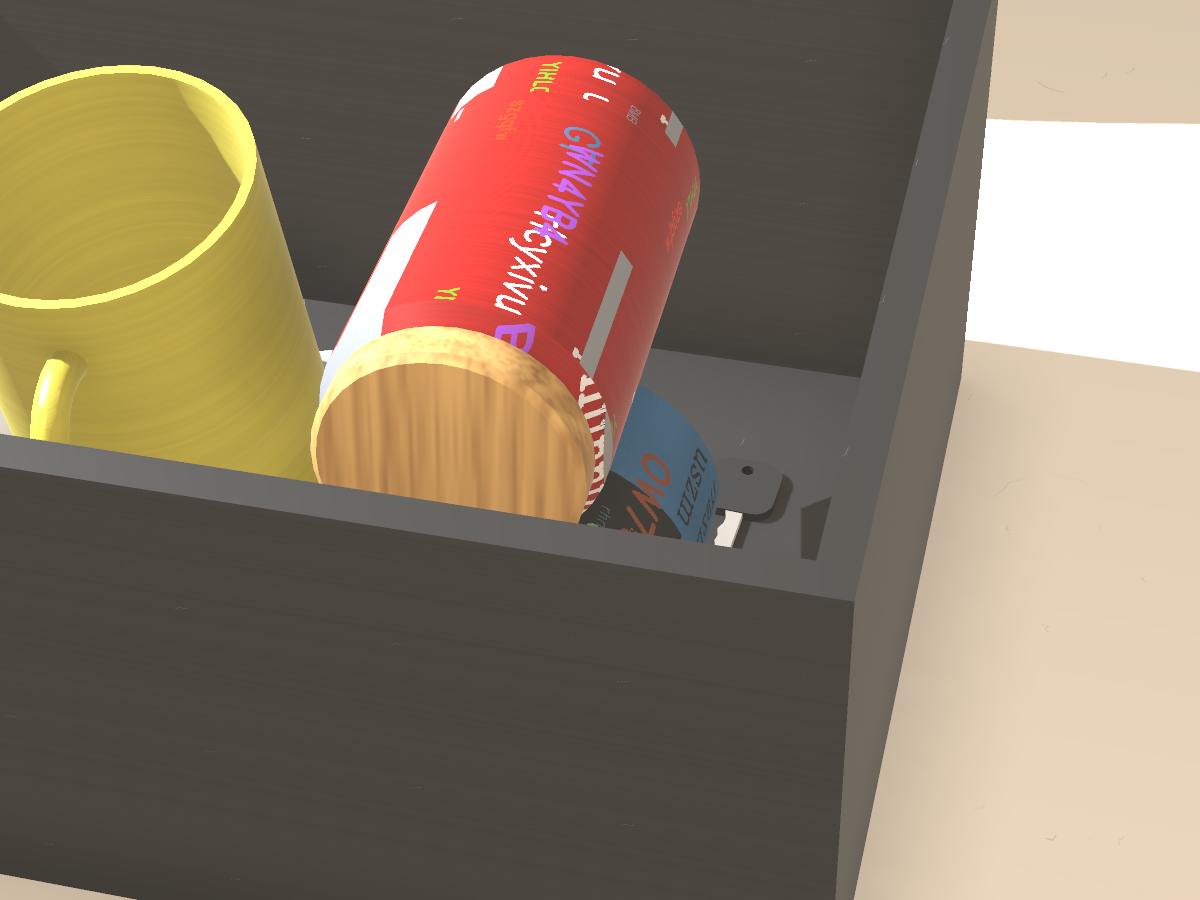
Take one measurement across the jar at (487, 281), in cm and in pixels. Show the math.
Physical size ≈ 7.5 cm
Edges: (385, 247), (653, 337)
Size in the image = √((653 - 385)² + (337 - 247)²) = 283 px
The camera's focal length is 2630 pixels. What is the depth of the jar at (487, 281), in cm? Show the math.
Distance = focal length · physical size / size in the image = 2630 · 7.5 / 283 = 69.7 cm
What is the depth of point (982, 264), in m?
0.921
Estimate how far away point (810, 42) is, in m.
0.788
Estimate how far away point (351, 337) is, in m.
0.658
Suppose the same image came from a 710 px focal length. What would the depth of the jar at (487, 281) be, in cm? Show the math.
Distance = focal length · physical size / size in the image = 710 · 7.5 / 283 = 18.8 cm
